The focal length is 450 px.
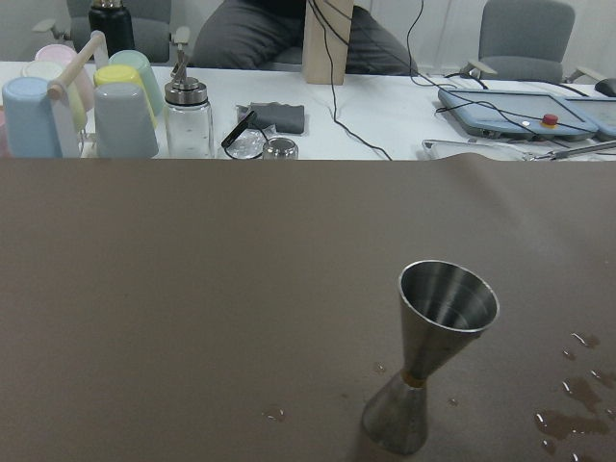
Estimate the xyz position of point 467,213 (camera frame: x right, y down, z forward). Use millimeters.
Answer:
(172, -22, 486)

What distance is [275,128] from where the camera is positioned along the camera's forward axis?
2.763 feet

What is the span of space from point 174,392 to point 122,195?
0.792ft

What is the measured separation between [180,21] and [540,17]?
1.618 meters

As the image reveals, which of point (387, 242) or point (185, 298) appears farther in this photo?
point (387, 242)

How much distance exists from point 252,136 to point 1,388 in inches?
23.60

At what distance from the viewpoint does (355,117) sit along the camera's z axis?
95.0 cm

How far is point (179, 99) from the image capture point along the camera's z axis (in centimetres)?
53.6

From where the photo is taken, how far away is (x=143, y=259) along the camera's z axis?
0.380m

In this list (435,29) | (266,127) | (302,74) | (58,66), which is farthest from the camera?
(435,29)

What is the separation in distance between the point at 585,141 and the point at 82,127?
95.9cm

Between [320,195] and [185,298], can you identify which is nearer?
[185,298]

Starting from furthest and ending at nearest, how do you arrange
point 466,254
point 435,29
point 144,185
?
point 435,29 → point 144,185 → point 466,254

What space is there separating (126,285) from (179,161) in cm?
20.6

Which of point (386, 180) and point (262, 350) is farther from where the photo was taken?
point (386, 180)

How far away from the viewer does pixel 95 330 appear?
31.7 centimetres

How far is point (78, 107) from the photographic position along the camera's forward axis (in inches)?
23.36

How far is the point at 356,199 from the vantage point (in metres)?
0.487

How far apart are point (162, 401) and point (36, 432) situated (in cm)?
7.0

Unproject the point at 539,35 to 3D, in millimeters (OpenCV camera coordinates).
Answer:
(1026, -883, 1982)

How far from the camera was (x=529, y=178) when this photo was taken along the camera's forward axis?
0.562 metres

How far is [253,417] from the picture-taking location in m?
0.276

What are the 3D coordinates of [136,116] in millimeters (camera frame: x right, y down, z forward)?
(-205, -139, 534)
